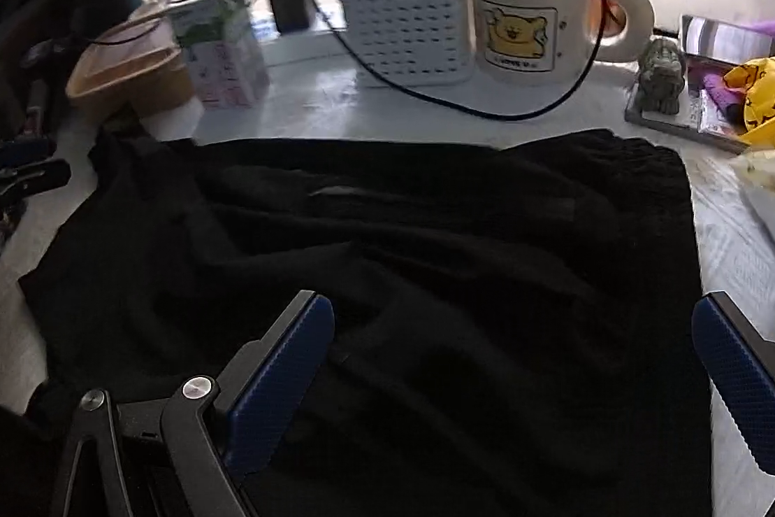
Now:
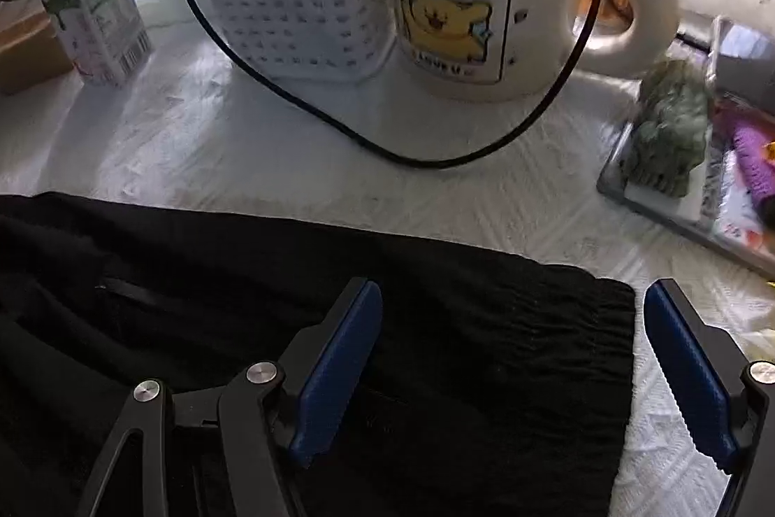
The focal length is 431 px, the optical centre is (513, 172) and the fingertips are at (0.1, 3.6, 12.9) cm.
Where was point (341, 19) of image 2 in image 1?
[449, 38]
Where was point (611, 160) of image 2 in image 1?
[630, 103]
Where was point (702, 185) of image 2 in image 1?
[688, 108]
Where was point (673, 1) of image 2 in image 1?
[649, 6]
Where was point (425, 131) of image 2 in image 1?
[512, 102]
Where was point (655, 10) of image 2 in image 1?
[639, 14]
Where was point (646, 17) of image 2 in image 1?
[634, 19]
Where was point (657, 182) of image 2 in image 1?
[659, 105]
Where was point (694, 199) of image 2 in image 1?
[684, 115]
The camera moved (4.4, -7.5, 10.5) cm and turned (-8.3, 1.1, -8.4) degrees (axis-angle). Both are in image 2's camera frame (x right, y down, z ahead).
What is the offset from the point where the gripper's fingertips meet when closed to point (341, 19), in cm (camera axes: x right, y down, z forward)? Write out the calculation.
In image 1: (449, 38)
Lens distortion: too large to triangulate
Depth by eye ~ 17.4 cm
Right of the camera ~ -7.8 cm
Down from the camera ~ -6.9 cm
Offset = (right, down, depth) - fingertips = (-7.8, -6.9, 17.4) - (0.1, 3.6, 12.9) = (-7.9, -10.5, 4.5) cm
Is that point where the fingertips would close? no
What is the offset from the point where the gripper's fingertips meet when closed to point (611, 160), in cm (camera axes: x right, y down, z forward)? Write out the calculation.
In image 1: (630, 103)
Lens distortion: small
With the camera's turn undone = (630, 103) rotated by (8.3, -1.1, 8.4) degrees = (638, 56)
Shift in y = 56 - 160 = -104 px
Pixels from centre = 56 - 172 = -116 px
Depth = (focal length * move down - pixels from centre * move ahead) / shift = (431 * (-7.5) - (-116) * 10.5) / (-104) = (-3232.5 - (-1218)) / (-104) = -2014.5 / (-104) = 19.4 cm
Right of the camera = (x - centre x) * depth / focal length = (611 - 513) * 19.4 / 431 = 4.4 cm
Down from the camera = (y - centre y) * depth / focal length = (160 - 172) * 19.4 / 431 = -0.5 cm
Offset = (right, down, depth) - fingertips = (4.4, -0.5, 19.4) - (0.1, 3.6, 12.9) = (4.3, -4.1, 6.5) cm
Is that point where the fingertips would close? no
